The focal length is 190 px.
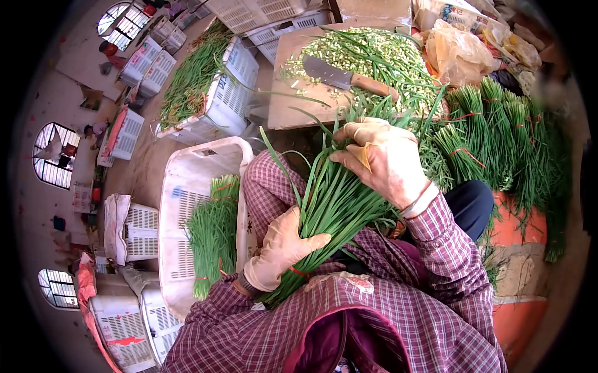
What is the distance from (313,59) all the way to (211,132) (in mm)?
609

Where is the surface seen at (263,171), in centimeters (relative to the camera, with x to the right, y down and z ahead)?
(-9.2, -3.7, 43.2)

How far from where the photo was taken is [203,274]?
27.04 inches

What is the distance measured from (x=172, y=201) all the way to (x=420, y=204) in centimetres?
83.8

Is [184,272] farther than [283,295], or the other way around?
[184,272]

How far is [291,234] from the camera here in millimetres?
285

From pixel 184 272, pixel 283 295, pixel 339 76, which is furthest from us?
pixel 184 272

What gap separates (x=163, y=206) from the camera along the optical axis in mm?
623

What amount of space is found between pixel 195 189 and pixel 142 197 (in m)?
1.163

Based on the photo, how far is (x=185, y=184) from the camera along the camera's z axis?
0.732 meters

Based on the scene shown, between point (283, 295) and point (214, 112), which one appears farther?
point (214, 112)

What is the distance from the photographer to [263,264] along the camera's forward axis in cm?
26.9

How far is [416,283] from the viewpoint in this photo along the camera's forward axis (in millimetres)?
302

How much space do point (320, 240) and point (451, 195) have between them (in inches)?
11.47

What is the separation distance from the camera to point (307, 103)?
0.435 metres

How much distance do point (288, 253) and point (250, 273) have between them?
68 mm

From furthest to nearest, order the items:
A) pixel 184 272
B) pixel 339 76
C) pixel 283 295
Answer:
1. pixel 184 272
2. pixel 339 76
3. pixel 283 295

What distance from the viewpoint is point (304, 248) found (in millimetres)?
280

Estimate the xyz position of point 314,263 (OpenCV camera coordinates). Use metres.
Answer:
(0.017, 0.133, 0.319)

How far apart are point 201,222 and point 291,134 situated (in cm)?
56.4

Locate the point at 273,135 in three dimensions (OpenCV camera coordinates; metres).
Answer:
(-0.155, -0.262, 0.925)

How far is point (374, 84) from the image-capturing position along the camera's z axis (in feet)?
1.169
